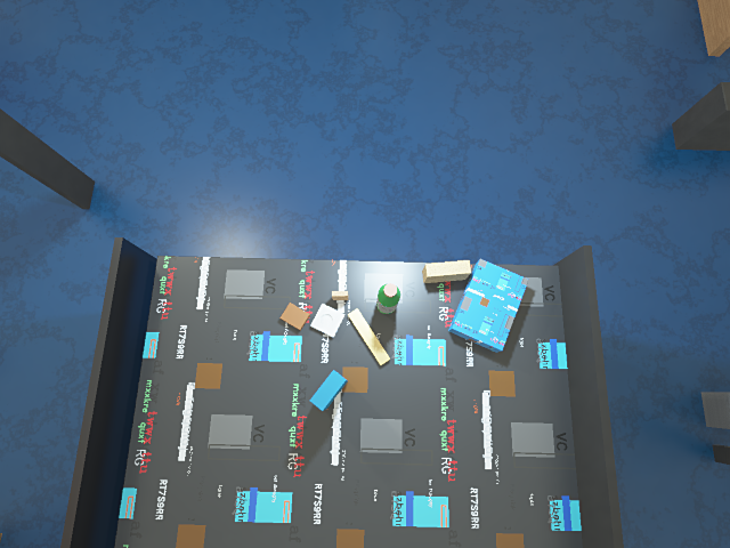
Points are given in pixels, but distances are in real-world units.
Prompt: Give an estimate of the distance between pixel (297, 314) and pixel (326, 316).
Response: 8 cm

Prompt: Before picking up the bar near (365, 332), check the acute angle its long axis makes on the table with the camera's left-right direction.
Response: 57°

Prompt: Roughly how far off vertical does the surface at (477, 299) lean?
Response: 90°

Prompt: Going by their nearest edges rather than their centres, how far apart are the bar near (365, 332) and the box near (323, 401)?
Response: 9 cm

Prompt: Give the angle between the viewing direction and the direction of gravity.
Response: 14°

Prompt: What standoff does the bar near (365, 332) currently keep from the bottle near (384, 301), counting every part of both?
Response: 5 cm

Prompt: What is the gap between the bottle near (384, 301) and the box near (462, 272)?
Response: 9 cm

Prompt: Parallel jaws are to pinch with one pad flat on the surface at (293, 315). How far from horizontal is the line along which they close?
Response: 89°

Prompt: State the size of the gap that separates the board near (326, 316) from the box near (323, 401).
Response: 9 cm

